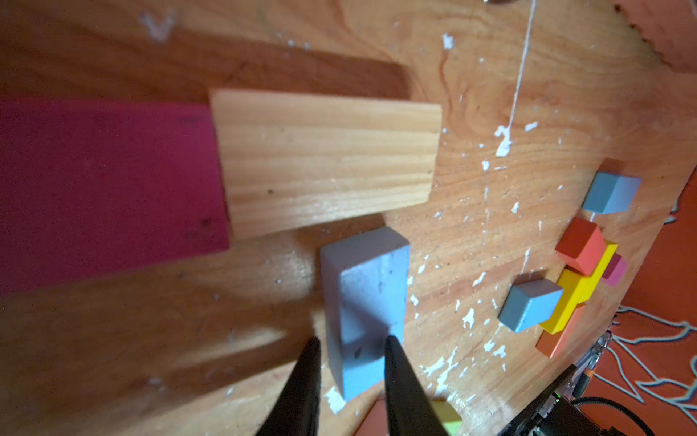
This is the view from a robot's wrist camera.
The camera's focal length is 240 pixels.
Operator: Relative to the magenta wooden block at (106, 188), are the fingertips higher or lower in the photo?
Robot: Lower
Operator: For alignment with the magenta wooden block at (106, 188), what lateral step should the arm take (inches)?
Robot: 1.6 to the left
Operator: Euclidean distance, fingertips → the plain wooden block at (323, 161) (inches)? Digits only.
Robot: 2.8
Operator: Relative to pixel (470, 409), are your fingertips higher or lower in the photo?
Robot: Higher
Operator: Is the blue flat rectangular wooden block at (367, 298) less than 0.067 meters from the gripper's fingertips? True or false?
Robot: True
